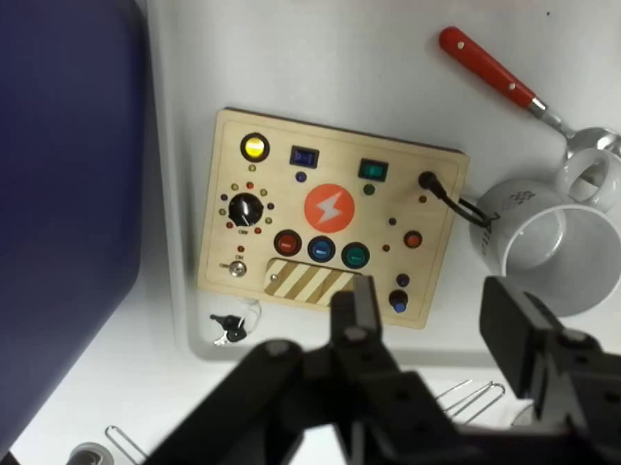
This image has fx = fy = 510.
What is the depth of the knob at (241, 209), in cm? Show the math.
Real size ≈ 2.7 cm
Edges: (228, 209), (263, 209)
Size in the image = 263 - 228 = 35 px
Depth = focal length * real size / size in the image = 510 * 2.7 / 35 = 39.3 cm
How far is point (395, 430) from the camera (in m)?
0.088
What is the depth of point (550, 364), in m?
0.124
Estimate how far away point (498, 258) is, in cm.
34.5
